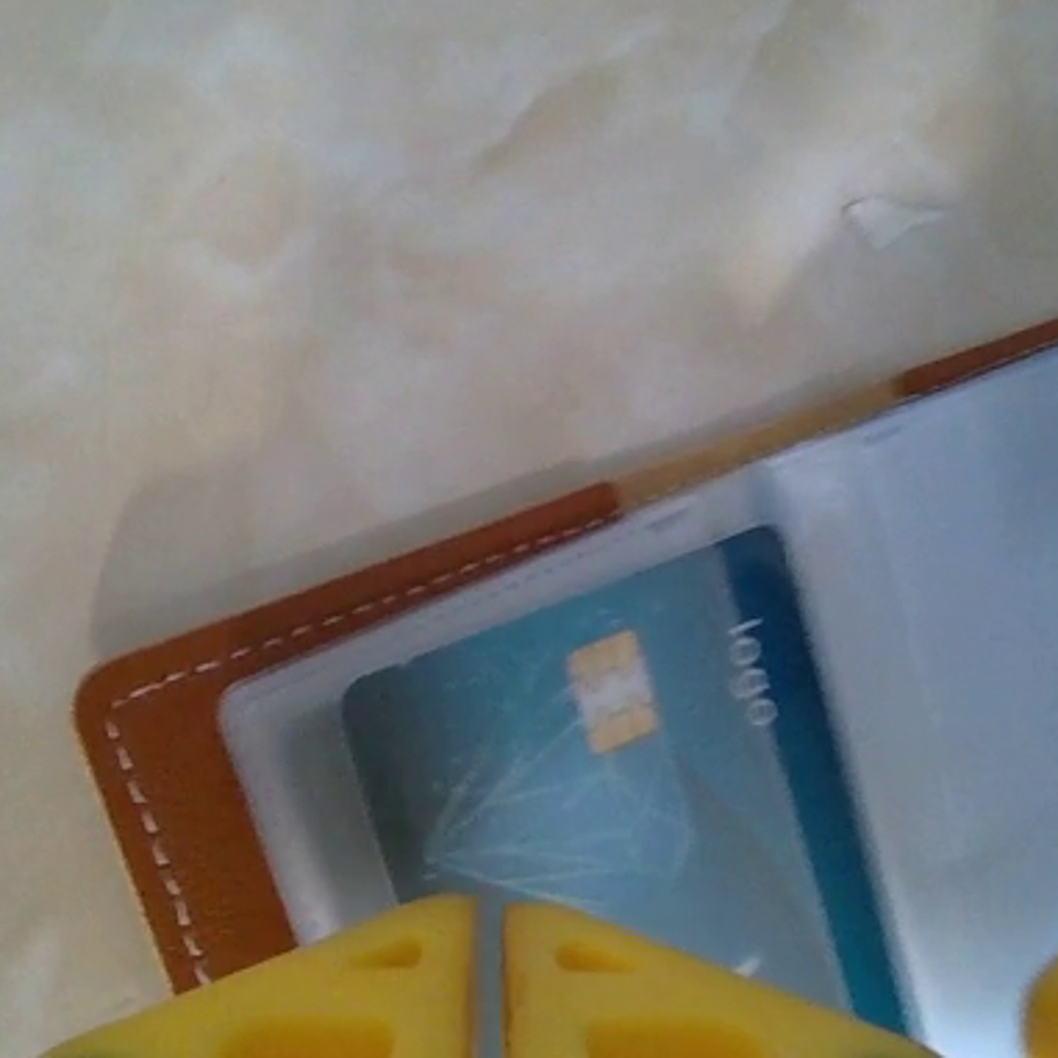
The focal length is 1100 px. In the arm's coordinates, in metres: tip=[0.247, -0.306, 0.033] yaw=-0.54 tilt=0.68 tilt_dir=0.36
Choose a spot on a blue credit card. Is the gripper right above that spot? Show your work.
Blue credit card: at (620, 753)
Spot straight below the gripper: (406, 903)
Error right in the picture ≈ 0.020 m
Error up in the picture ≈ 0.015 m
Picture right, in the arm's axes = (cos(yaw), sin(yaw)) = (cos(-0.54), sin(-0.54)) = (0.858, -0.514)
Picture up, in the arm's axes = (-sin(yaw), cos(yaw)) = (0.514, 0.858)
Move = error right × picture right + error up × picture up = 0.020 × (0.858, -0.514) + 0.015 × (0.514, 0.858) = (0.025, 0.003) m
Goal = tip + move = (0.247, -0.306) + (0.025, 0.003) = (0.272, -0.303) m
Distance to move = √(0.025² + 0.003²) = 0.025 m
Lined up (within 0.02 m)? 0.025 ≥ 0.02, so no
